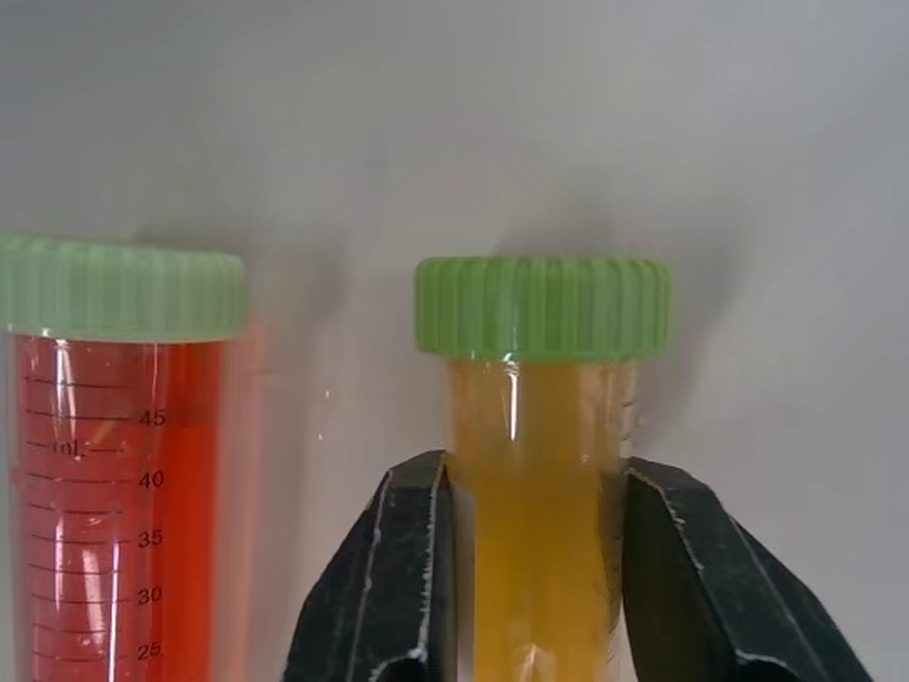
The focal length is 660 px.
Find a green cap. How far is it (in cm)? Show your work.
Pixel: (45, 285)
Edges: (108, 340), (118, 244)
Apparent size = √((118 - 108)² + (340 - 244)²) = 97 px
True size ≈ 1.4 cm
Distance = focal length · true size / apparent size = 660 · 1.4 / 97 = 9.5 cm
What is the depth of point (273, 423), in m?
0.12
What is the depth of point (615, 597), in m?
0.09
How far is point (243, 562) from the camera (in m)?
0.13
